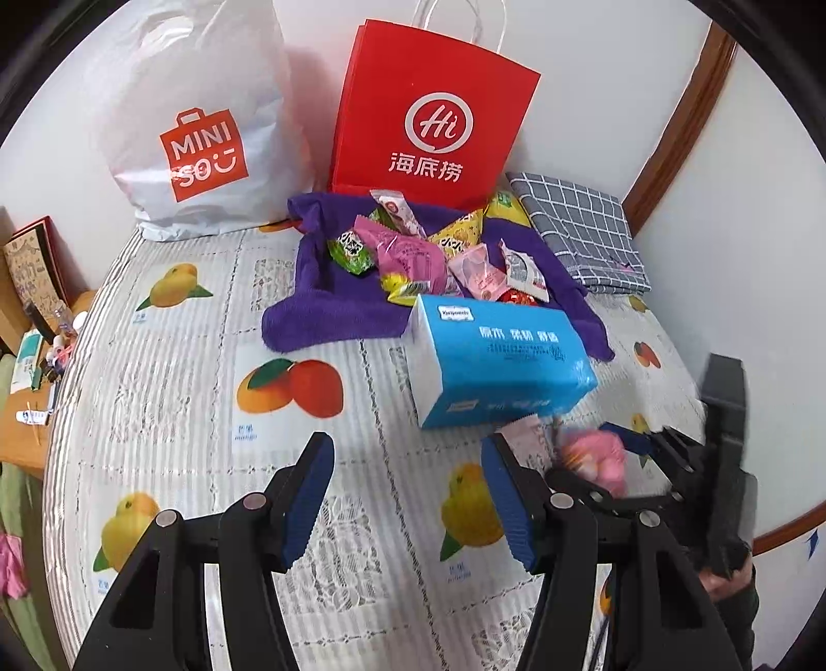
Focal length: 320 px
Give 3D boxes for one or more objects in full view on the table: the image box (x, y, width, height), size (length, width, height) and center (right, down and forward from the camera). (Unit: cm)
blue tissue pack: [403, 295, 194, 133], [14.8, 8.6, 6.0], [7.2, 2.5, 25.6] cm

